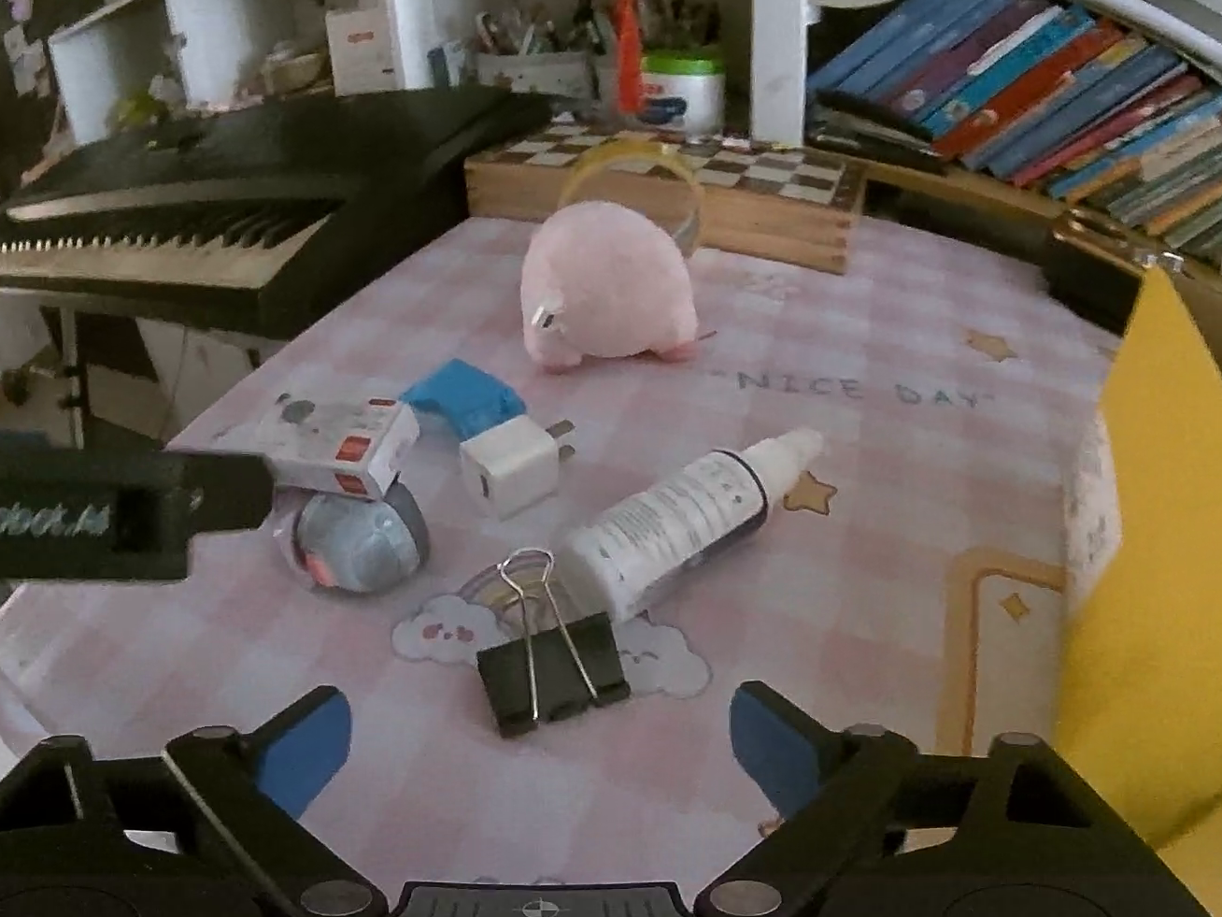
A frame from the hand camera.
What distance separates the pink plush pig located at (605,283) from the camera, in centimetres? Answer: The depth is 29.3 centimetres.
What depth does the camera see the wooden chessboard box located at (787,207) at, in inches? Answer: 15.3 inches or so.
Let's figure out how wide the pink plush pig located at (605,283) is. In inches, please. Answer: Something like 3.1 inches.
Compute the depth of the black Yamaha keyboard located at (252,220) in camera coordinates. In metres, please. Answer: Depth: 0.512 metres.
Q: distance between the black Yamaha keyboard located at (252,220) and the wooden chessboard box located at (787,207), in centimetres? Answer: Looks like 42.2 centimetres.
